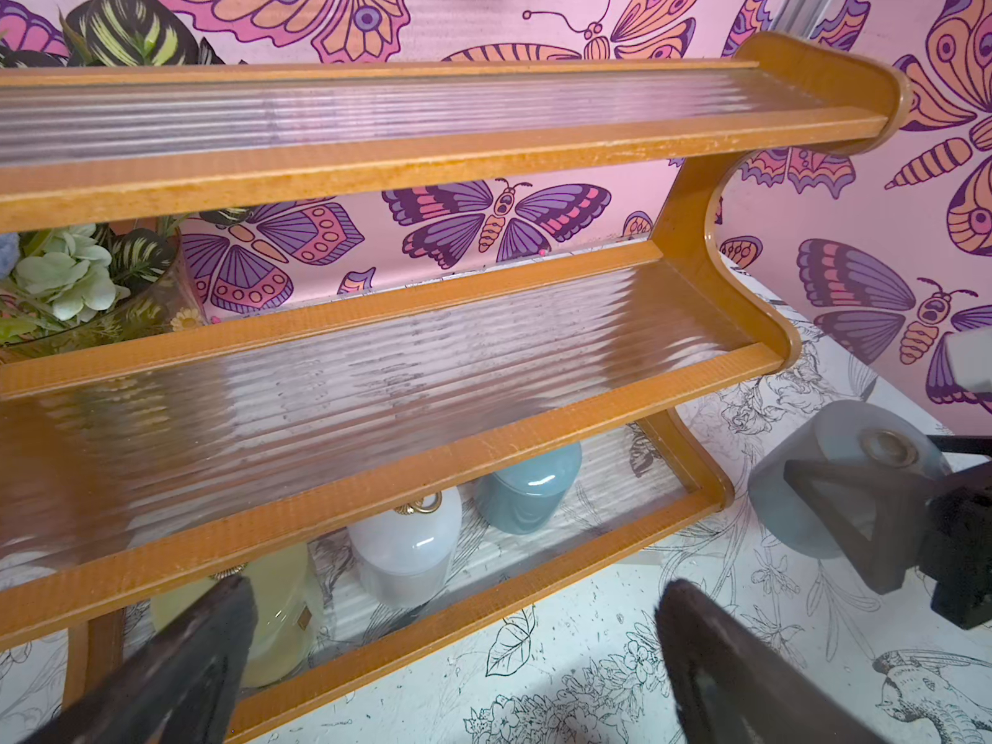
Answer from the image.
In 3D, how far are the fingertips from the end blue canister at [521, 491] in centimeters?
20.4 centimetres
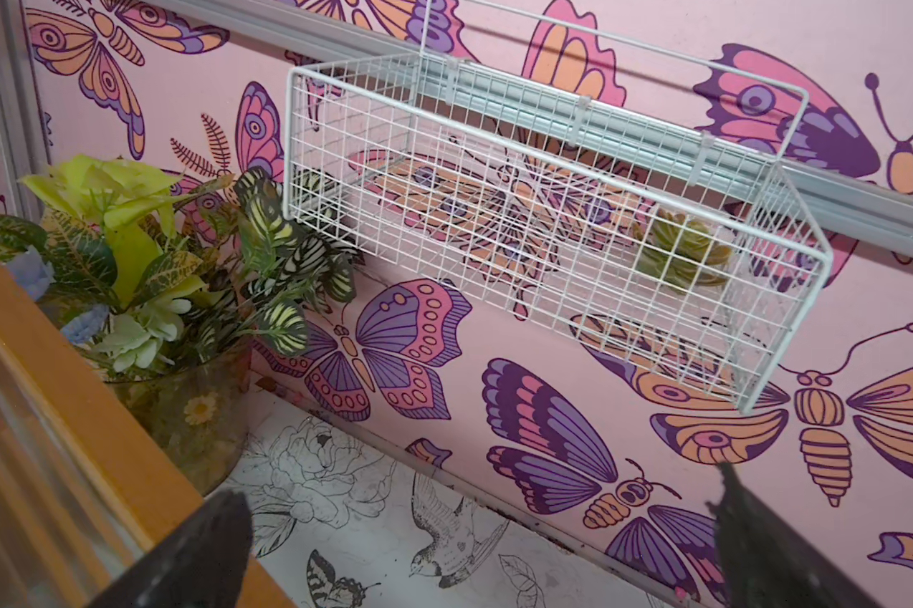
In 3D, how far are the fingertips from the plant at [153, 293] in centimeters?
38.9 centimetres
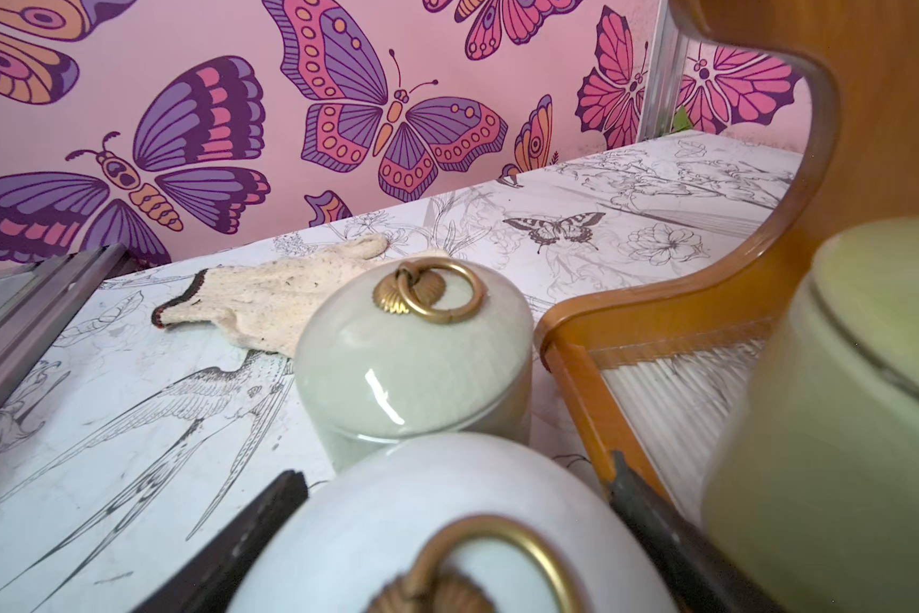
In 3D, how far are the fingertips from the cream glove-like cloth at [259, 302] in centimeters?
21.5 centimetres
